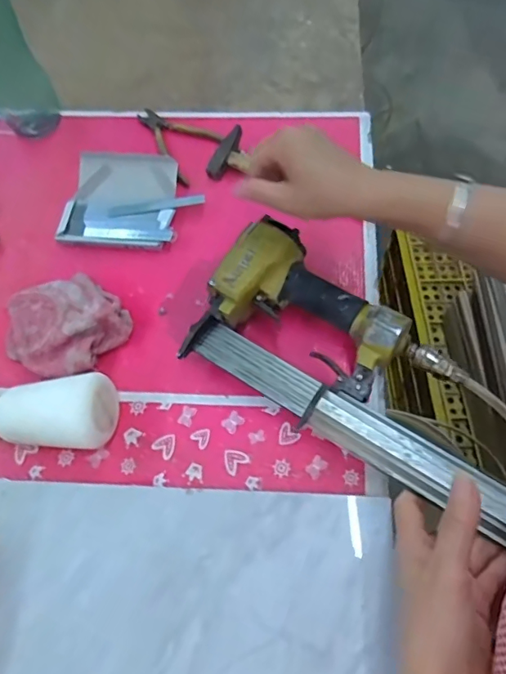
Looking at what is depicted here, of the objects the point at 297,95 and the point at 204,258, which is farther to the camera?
the point at 297,95

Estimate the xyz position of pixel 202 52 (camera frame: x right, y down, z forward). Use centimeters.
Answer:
(-7.8, -44.0, 74.0)

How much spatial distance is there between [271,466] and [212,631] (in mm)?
130

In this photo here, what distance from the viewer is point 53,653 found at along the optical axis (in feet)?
1.265

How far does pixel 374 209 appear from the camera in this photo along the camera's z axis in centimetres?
39.6

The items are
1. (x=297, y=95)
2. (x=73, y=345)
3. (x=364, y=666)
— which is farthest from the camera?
(x=297, y=95)

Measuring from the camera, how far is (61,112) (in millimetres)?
685

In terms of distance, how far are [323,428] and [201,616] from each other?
0.169 m

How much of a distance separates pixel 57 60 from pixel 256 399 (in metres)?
0.640

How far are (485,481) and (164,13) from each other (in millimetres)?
829

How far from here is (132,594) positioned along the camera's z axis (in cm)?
40.2

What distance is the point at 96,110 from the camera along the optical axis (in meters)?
0.697

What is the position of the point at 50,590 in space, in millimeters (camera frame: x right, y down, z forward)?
(-158, 198, 407)

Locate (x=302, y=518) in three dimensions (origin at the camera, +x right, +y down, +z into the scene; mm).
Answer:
(41, 149, 414)

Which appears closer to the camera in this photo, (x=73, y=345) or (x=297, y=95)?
(x=73, y=345)

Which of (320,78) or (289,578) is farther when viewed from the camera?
(320,78)

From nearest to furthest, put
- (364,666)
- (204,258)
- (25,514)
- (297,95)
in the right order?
1. (364,666)
2. (25,514)
3. (204,258)
4. (297,95)

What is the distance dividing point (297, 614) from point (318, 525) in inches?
2.54

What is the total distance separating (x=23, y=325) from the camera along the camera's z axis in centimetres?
50.3

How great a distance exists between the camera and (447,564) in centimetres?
30.0

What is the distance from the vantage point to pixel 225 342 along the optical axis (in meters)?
0.475

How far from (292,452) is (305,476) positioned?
24mm

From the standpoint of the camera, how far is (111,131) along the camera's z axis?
0.675 m
